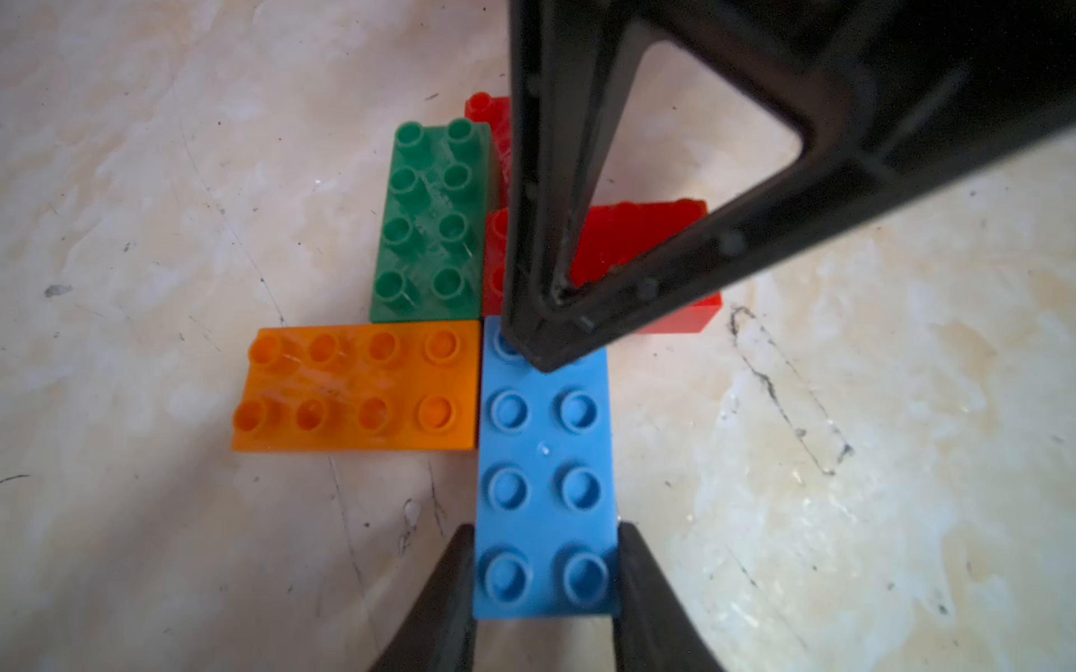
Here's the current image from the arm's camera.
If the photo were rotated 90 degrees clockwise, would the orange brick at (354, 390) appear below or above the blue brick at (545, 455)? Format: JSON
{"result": "above"}
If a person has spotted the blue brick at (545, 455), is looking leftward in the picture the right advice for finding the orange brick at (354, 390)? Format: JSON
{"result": "yes"}
